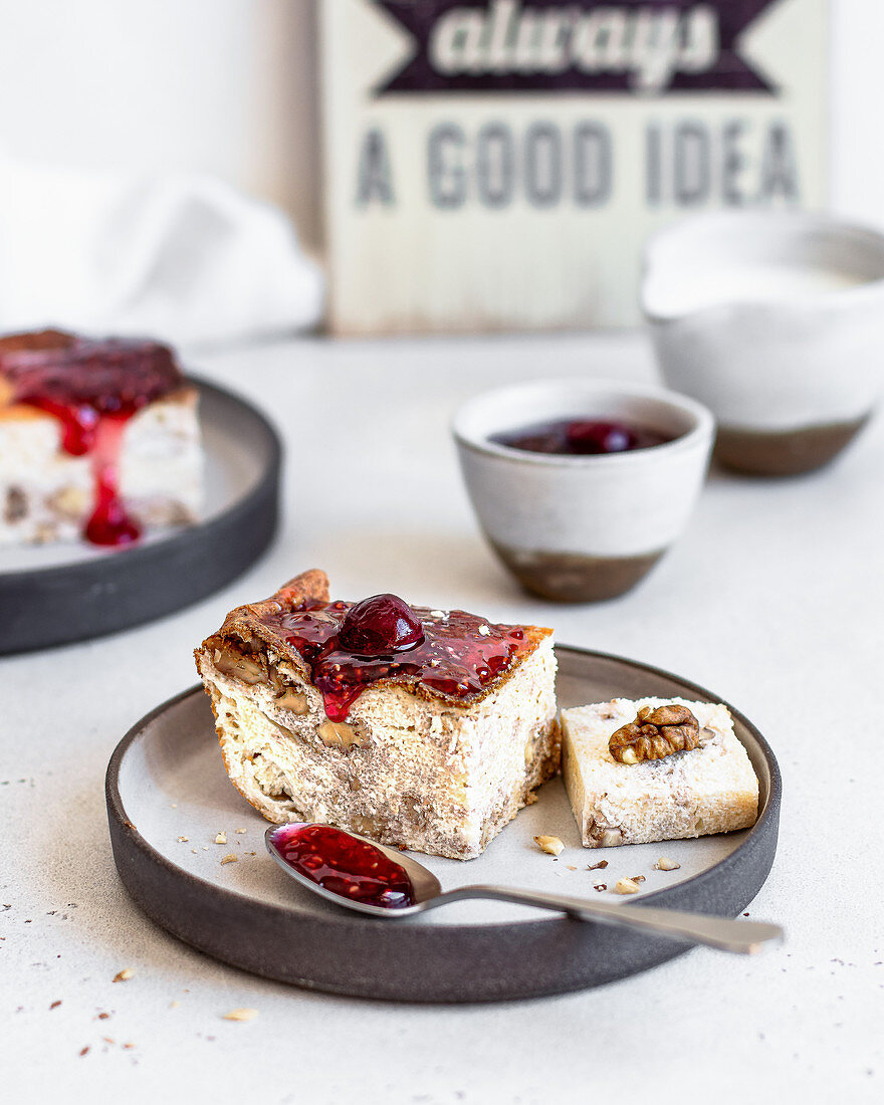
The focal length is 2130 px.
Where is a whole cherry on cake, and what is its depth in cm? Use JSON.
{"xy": [380, 626], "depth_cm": 58.0}
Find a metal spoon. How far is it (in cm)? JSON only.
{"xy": [561, 903], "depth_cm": 51.8}
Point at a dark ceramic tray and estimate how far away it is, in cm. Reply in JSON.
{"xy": [432, 943], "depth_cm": 51.9}
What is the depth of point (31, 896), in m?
0.585
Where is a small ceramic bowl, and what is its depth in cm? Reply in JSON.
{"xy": [583, 493], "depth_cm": 71.6}
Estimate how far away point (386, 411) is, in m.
0.993
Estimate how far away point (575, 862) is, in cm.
57.1
